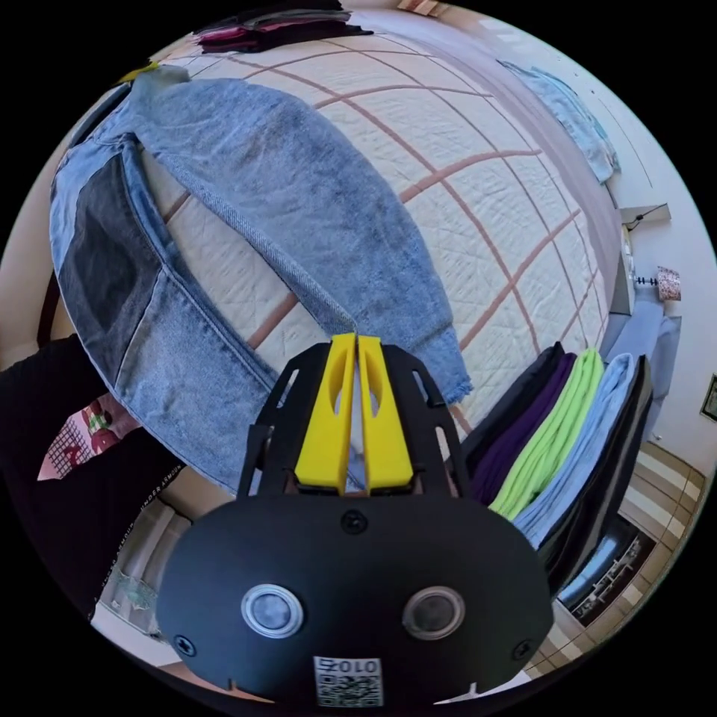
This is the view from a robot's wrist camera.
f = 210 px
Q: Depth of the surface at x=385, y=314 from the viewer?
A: ~23.9cm.
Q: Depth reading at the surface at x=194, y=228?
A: ~17.2cm.
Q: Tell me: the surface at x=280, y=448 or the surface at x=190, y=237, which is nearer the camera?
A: The surface at x=280, y=448.
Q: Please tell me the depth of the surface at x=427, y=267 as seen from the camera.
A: ~23.2cm.
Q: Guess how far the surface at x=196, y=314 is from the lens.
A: ~19.4cm.
